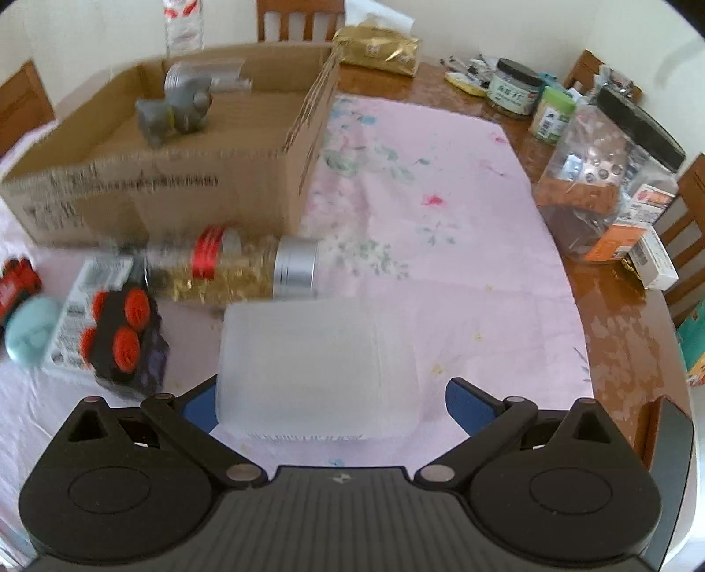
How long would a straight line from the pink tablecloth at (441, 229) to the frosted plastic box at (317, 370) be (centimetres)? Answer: Approximately 16 cm.
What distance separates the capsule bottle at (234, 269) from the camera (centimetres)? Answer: Roughly 15 cm from the viewpoint.
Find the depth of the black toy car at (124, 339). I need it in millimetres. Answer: Estimated at 121 mm.
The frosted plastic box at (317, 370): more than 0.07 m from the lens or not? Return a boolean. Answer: True
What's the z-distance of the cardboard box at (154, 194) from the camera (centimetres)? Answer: Roughly 15 cm.
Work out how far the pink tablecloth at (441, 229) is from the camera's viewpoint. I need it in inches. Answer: I'd estimate 9 in.
